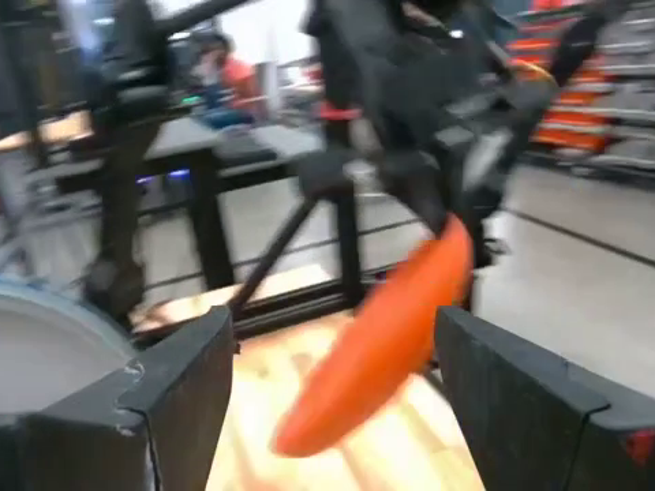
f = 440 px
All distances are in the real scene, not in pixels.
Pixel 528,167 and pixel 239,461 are 3.71 m apart.
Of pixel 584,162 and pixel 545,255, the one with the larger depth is pixel 584,162.
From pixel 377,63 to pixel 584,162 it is 3.62 m.
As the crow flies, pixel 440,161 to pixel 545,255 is 2.26 m.
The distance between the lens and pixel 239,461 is 0.46 m.
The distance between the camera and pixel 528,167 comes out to 3.64 m.
